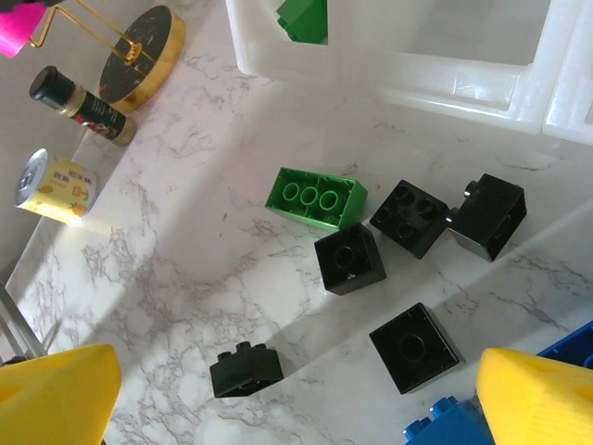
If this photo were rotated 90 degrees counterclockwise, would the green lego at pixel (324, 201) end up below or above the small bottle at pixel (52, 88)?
above
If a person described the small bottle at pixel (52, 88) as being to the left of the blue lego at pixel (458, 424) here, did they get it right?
yes
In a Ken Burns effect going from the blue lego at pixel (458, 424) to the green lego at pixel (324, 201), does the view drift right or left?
left
